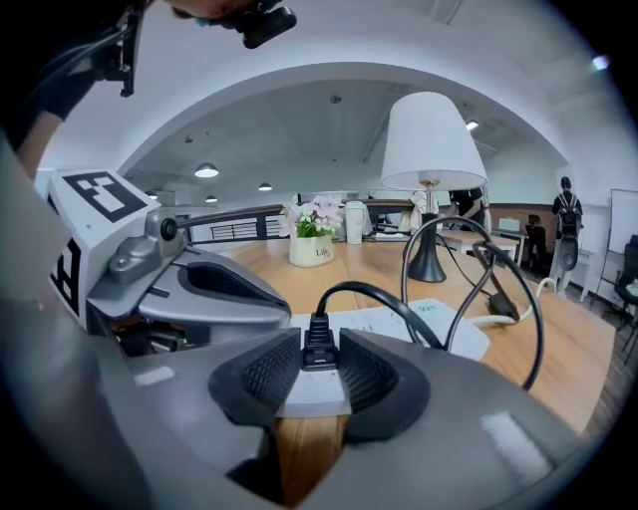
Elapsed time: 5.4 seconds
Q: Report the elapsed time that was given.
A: The elapsed time given is 5.4 seconds.
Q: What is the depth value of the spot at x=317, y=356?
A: 0.10 metres
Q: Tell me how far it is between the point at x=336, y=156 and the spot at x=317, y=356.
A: 5.55 metres
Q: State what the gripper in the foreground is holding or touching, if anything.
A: It is holding a black plug attached to a black cable between its jaws.
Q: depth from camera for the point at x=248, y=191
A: 5.26 metres
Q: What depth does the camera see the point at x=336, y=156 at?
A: 4.48 metres
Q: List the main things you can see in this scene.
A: Gripper, marker cube, lamp, flowers in a pot, cup, black cable, wooden table, people, whiteboard
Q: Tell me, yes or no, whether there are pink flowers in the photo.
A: Yes, there are.
